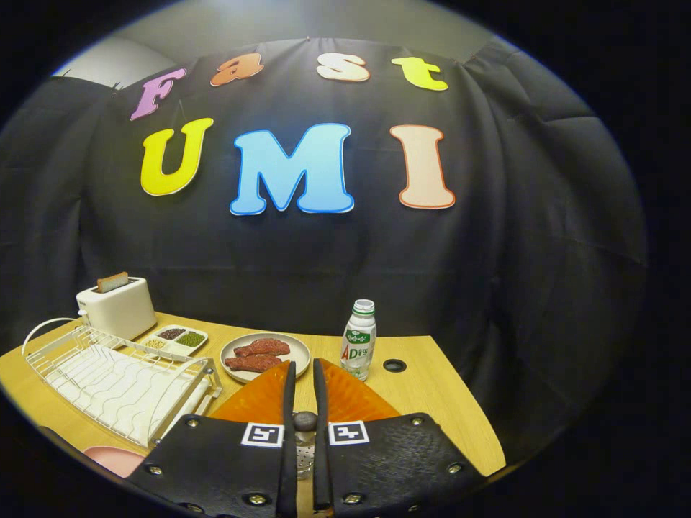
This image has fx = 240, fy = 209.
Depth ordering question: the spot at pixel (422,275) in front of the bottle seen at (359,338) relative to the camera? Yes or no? no
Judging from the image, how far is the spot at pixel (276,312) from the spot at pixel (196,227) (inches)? 14.8 inches
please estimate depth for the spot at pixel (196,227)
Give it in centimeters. 58.7 centimeters
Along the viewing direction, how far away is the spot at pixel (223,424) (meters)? 0.055 meters
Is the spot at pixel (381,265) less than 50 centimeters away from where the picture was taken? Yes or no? no
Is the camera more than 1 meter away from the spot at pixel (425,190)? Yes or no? no
